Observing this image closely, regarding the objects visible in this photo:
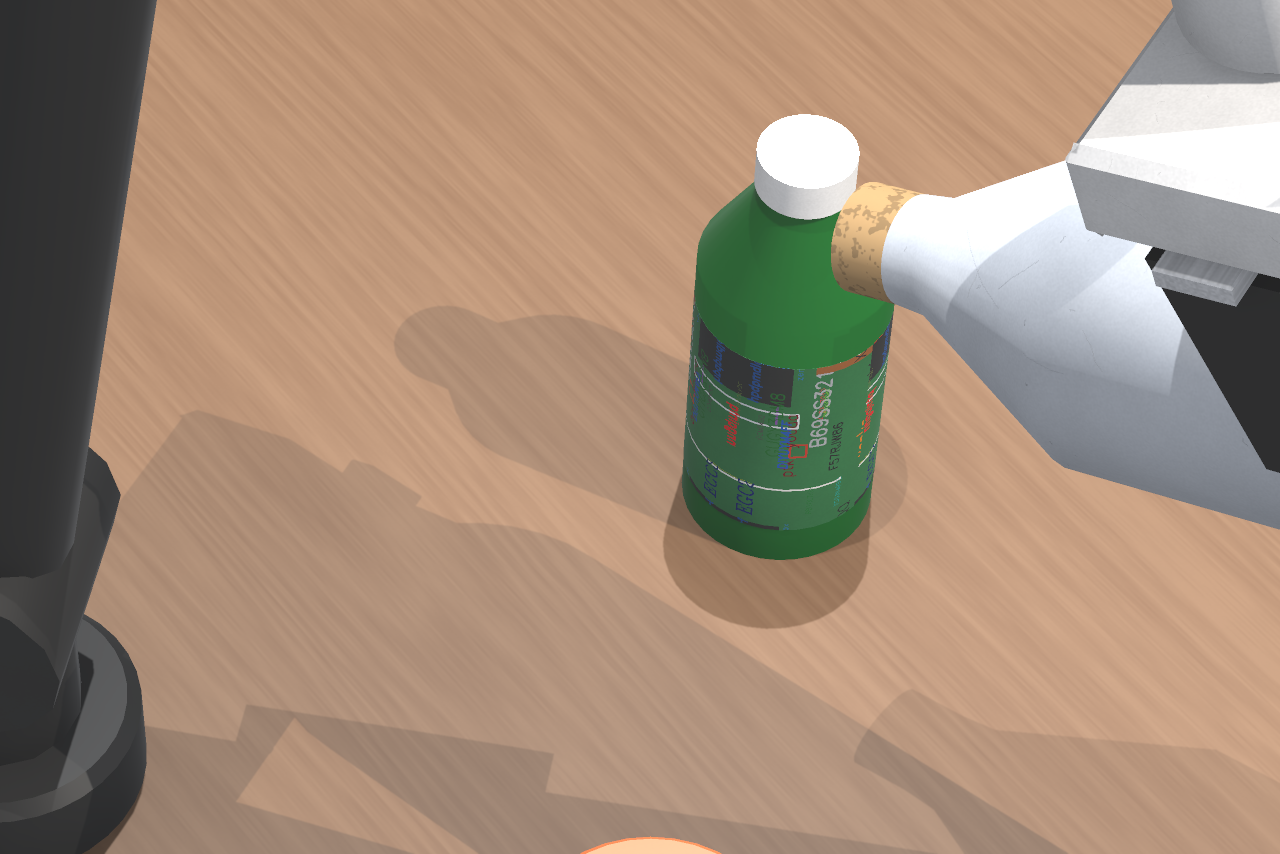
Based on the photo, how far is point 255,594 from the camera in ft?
4.252

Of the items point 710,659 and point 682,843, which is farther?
point 710,659

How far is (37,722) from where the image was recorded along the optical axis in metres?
1.200

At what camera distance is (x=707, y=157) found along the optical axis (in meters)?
1.424

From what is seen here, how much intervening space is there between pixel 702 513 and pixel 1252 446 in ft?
1.122

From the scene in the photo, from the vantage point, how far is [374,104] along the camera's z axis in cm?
143.5

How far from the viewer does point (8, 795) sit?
3.941 feet

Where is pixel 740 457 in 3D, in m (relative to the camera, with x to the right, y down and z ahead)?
(0.031, 0.009, 1.279)

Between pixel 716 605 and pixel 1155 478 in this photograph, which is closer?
pixel 1155 478

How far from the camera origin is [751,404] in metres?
1.259

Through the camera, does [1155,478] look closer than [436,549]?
Yes

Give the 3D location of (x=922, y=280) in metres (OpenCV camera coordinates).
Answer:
(0.073, -0.038, 1.073)

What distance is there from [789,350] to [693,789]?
13.6 centimetres

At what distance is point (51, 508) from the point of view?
112.6 cm

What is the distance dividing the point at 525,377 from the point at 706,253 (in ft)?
0.431

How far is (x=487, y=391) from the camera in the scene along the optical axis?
4.439ft

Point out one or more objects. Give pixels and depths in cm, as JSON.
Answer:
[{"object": "bottle", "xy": [783, 357], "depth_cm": 123.9}]

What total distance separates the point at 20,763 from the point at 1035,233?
0.360 m
